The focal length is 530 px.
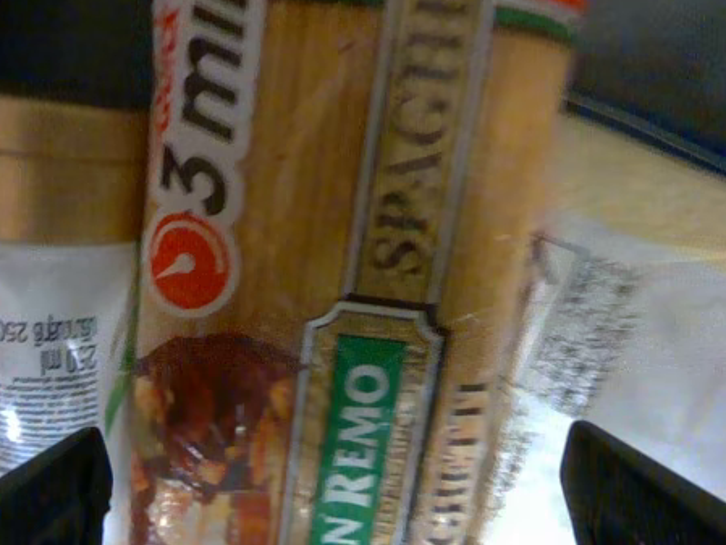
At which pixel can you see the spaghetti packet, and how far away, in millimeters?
(371, 267), 90 millimeters

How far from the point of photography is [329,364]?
95 millimetres

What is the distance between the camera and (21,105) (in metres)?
0.09

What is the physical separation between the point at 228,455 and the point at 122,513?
35 millimetres

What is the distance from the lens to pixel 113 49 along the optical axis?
117mm

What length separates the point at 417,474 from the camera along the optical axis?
101 mm

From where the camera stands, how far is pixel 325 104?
3.29 inches

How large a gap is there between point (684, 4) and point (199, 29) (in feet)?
0.34

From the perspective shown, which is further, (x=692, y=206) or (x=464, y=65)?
(x=692, y=206)

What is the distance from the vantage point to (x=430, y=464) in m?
0.10

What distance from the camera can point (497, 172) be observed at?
0.09 m

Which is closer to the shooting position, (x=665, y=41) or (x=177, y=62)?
(x=177, y=62)

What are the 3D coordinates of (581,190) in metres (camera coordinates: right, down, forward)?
(0.042, -0.016, 0.103)

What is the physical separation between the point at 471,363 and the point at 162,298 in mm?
58

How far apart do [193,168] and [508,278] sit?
59 millimetres

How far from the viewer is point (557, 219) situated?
10.3 centimetres

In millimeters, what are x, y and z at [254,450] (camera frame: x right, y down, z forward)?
(-21, 34, 100)

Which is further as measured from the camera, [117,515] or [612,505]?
[117,515]
